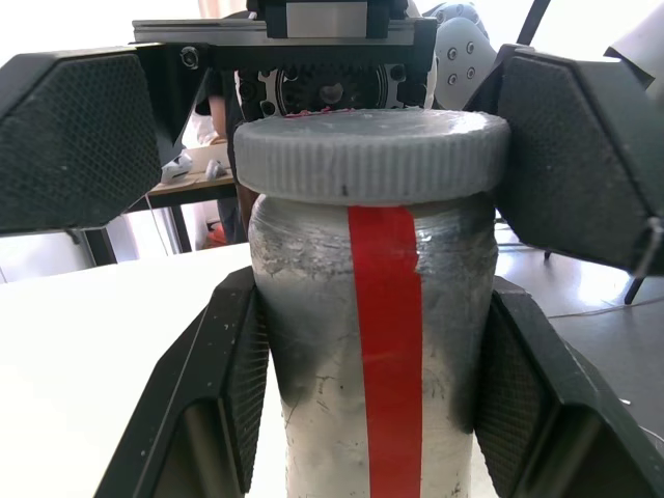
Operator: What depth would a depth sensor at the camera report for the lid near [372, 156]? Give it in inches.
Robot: around 2.2 inches
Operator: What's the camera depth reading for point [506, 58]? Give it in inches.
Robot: around 2.8 inches
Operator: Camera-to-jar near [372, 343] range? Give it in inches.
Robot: around 2.6 inches
